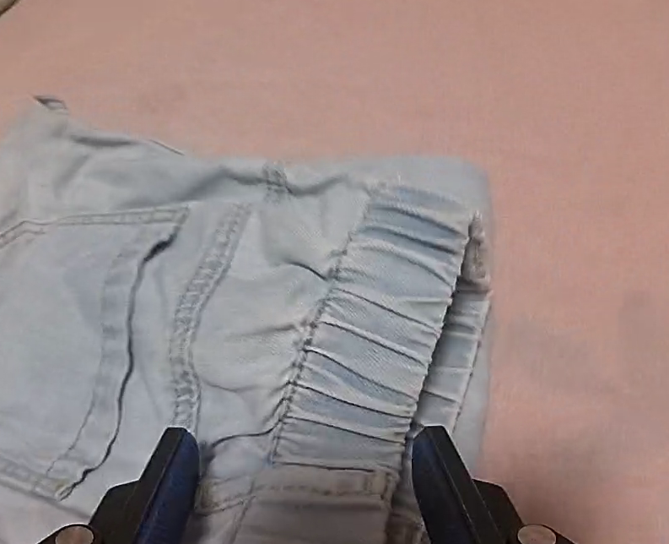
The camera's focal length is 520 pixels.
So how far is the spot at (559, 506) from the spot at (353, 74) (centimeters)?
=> ~22.6 centimeters
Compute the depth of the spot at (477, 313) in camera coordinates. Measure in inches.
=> Maybe 6.0 inches.
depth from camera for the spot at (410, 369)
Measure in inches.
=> Somewhere near 4.8 inches.
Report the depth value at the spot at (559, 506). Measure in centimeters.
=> Approximately 13.0 centimeters.
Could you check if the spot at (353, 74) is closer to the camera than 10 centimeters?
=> No
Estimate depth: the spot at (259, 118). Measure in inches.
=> The camera is 9.9 inches from the spot at (259, 118).
